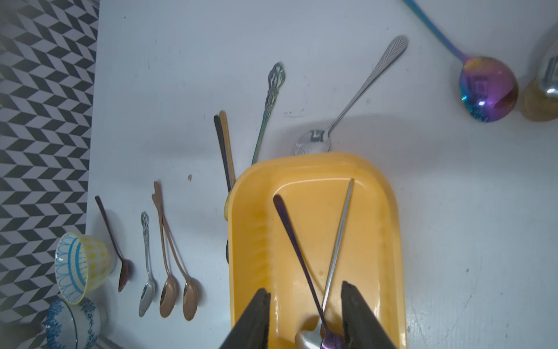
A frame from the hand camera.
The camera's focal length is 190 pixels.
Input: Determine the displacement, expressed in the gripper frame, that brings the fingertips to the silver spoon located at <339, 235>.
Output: right: 5.2 cm; down: 6.3 cm; forward: 11.3 cm
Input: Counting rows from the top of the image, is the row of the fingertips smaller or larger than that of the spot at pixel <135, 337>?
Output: smaller
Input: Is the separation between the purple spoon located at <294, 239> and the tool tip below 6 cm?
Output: no
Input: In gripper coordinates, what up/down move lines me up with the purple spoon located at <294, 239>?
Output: down: 7.9 cm
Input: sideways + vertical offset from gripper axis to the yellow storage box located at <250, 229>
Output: left: 5.0 cm; down: 6.1 cm
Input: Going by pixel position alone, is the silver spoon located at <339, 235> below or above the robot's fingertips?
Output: above
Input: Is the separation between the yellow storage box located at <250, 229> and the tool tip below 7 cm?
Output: no
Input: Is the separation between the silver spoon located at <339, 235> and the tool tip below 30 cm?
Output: yes
